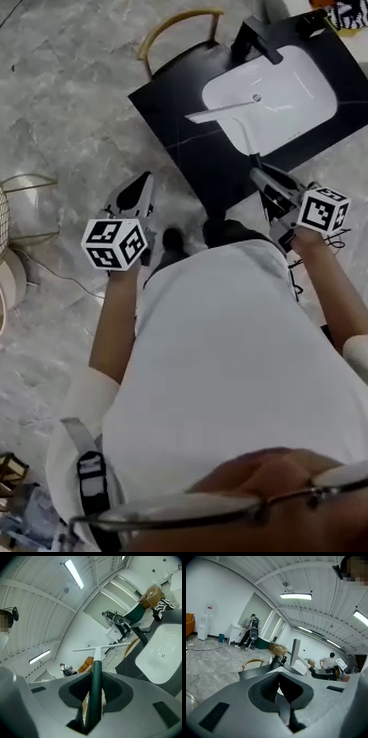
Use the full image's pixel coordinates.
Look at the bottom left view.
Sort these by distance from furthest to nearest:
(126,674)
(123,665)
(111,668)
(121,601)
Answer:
(121,601) → (111,668) → (123,665) → (126,674)

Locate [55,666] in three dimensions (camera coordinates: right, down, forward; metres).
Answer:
(-2.629, 1.384, 3.480)

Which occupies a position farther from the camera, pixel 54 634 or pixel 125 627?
pixel 54 634

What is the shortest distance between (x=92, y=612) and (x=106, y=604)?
0.817m

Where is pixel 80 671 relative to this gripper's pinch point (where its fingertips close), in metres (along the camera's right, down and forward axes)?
(-0.741, 1.587, 3.273)

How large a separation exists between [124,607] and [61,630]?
3.508 m

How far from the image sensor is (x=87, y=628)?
2650 mm

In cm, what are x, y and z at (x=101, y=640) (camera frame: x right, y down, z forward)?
(55.9, -34.2, 271.3)

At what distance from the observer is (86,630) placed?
2697 mm

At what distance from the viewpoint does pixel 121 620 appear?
5.000ft

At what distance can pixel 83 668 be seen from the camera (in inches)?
128.90

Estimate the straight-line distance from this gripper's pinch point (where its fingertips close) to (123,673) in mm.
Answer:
389

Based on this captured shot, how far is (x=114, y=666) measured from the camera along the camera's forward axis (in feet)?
5.105

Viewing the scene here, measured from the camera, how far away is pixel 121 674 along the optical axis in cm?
36.7

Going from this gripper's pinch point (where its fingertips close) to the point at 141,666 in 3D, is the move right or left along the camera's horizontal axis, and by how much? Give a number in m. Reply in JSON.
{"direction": "right", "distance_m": 0.326}

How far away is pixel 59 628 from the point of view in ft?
7.933

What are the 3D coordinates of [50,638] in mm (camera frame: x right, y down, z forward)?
(-1945, -389, 2269)

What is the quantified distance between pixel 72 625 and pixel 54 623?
101.5 cm

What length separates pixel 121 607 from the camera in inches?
82.57

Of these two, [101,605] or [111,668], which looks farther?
[101,605]

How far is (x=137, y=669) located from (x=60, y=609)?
254.2 centimetres

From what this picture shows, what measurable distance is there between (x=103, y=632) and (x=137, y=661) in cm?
244.4

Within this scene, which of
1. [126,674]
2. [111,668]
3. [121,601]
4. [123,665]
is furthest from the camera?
[121,601]

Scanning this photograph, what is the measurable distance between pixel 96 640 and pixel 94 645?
315mm

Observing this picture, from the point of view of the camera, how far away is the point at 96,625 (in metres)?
2.531

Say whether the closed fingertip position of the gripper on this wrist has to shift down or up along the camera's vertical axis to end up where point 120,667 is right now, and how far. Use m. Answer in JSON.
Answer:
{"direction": "down", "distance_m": 0.137}

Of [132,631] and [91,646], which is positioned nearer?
[132,631]
